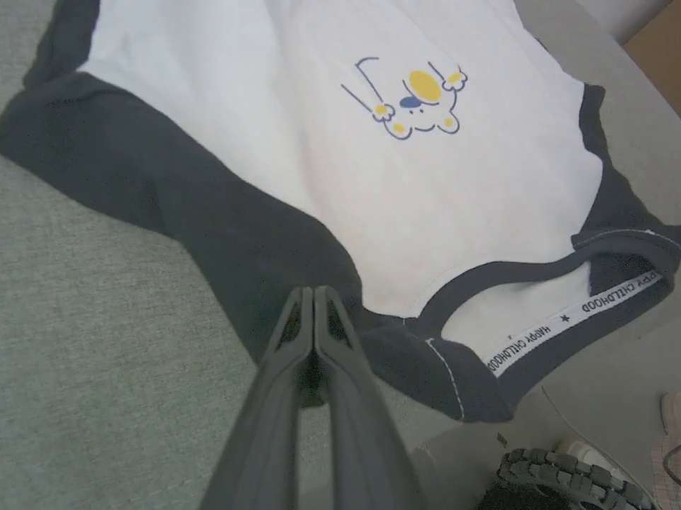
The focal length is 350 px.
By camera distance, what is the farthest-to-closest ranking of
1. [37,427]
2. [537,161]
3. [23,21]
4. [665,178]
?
[665,178]
[537,161]
[23,21]
[37,427]

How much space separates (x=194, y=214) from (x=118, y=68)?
0.066 m

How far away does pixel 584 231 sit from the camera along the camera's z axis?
23.1cm

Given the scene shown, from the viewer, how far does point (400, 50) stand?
22.2cm

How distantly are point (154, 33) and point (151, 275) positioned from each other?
98mm

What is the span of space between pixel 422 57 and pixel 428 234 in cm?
12.5

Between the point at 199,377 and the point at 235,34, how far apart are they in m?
0.148

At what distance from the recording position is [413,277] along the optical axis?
18.6cm

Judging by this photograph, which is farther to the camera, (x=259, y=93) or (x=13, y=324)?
(x=259, y=93)

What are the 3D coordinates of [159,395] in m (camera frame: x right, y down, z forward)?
(-0.069, 0.054, 0.130)

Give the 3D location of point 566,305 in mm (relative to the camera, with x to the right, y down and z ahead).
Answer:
(125, 28, 199)

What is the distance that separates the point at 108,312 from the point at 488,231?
0.197 metres

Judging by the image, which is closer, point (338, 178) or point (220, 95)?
point (220, 95)

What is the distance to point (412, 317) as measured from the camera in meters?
0.174

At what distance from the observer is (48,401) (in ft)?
0.380

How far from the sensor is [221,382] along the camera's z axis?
14.0 centimetres

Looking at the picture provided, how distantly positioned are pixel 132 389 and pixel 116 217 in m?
0.066

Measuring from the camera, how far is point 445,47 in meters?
0.243

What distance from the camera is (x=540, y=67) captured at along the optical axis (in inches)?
10.66

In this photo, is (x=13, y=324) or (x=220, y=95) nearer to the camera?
(x=13, y=324)

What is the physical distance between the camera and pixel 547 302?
0.658 feet

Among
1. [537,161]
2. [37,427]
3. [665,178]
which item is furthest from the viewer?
[665,178]

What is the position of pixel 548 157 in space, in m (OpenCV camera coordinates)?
(0.143, -0.067, 0.242)
